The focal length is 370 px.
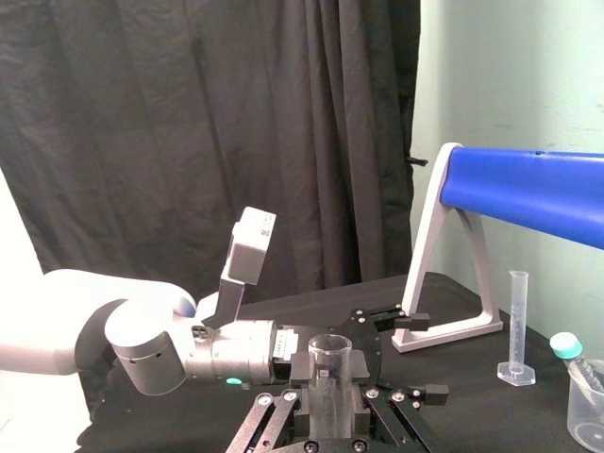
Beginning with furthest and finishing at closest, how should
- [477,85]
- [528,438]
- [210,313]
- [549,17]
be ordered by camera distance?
[477,85] → [549,17] → [528,438] → [210,313]

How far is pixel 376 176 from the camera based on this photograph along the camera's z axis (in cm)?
83.0

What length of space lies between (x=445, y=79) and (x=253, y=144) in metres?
0.593

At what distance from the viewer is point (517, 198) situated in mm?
350

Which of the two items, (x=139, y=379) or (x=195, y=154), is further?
(x=195, y=154)

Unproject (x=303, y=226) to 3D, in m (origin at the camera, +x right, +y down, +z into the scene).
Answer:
(-0.007, -0.016, 1.102)

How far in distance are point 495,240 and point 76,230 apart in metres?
1.235

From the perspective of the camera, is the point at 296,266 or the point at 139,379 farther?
the point at 296,266

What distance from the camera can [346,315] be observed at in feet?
2.069

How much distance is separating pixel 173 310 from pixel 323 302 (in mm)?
380

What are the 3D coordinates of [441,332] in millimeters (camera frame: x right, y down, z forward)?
(192, 142, 524)

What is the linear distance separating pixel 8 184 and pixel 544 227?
1.334 metres

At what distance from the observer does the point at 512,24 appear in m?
0.804

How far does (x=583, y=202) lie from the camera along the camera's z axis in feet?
0.944

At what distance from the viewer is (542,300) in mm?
871

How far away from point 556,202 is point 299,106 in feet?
2.669

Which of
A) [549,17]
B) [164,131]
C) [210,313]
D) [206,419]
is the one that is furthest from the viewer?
[164,131]

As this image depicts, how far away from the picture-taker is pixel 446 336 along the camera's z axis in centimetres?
52.1

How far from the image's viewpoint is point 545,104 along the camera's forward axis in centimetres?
75.8

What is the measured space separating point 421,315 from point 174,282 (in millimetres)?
991

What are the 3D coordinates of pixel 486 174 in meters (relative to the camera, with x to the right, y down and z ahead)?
(0.193, -0.062, 0.395)

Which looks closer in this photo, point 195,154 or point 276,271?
point 195,154

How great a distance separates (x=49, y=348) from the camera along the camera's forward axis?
1.069 ft
